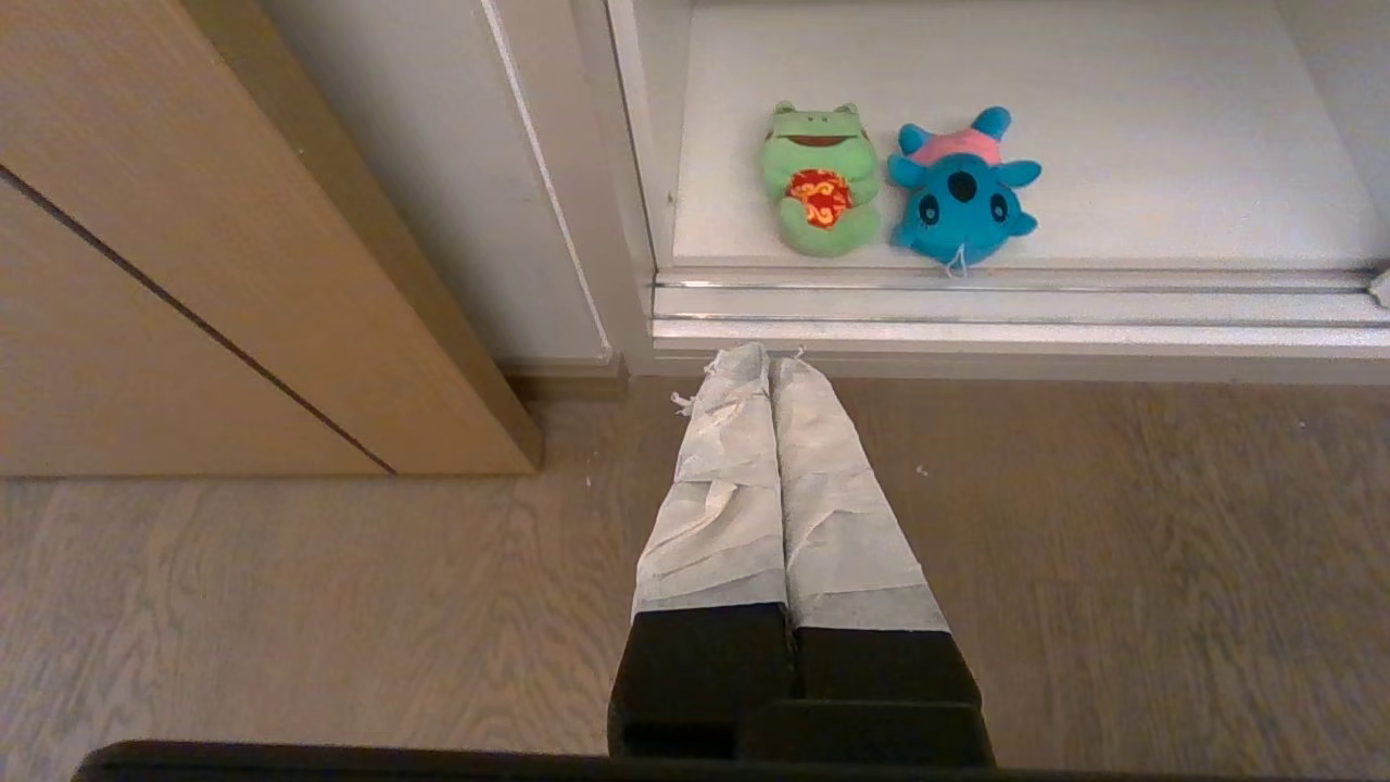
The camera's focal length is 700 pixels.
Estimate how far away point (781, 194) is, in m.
0.776
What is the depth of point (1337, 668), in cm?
65.3
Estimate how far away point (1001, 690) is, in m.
0.661
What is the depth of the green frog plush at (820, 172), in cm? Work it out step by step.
Actual span: about 16.0 cm
Opposite edges: (820, 112), (820, 256)
Span in the image = 256 - 112 = 144 px
Distance from the camera = focal length * actual span / span in the image = 700 * 16.0 / 144 = 77.8 cm
